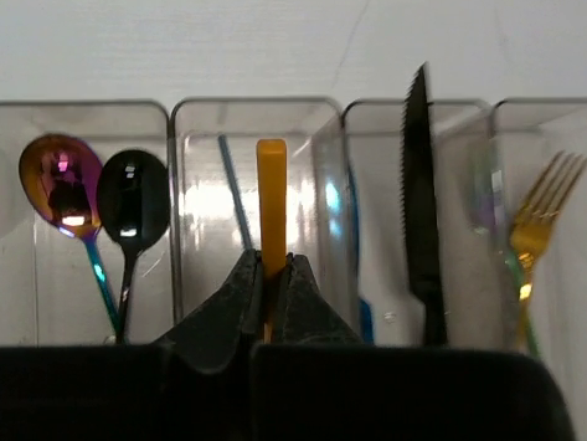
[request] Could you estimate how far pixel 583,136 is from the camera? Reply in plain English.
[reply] Approximately 13 inches.
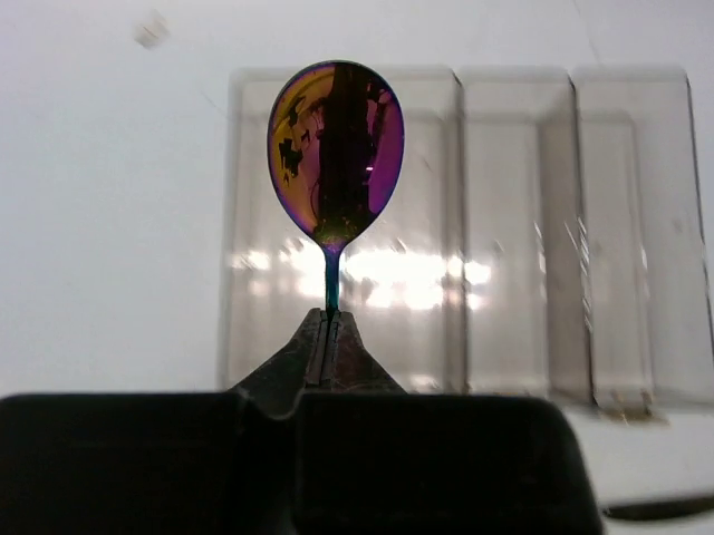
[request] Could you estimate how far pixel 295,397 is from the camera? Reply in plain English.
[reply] Approximately 3 inches.
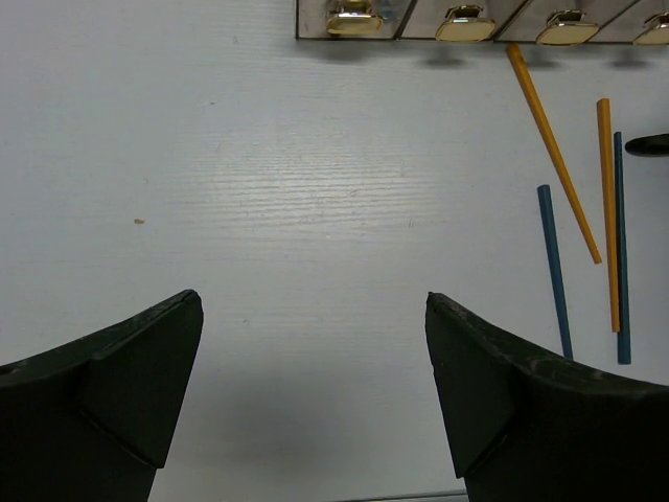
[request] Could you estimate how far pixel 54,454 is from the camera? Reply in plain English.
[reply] Approximately 3 inches.
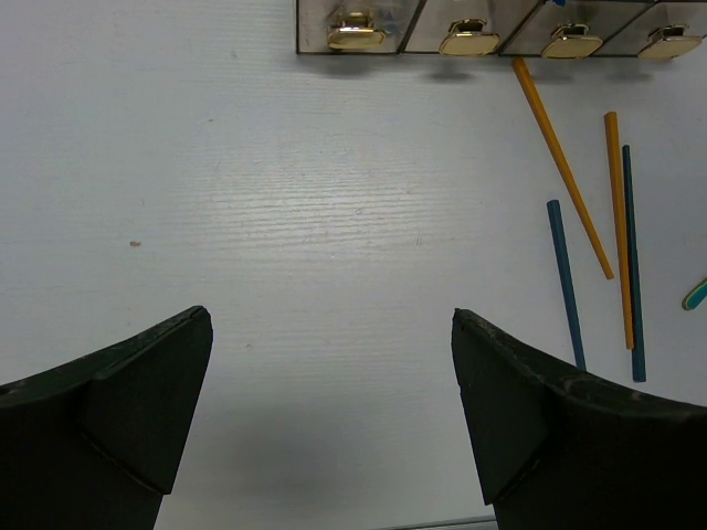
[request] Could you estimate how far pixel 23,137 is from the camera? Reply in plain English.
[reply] Approximately 11 inches.
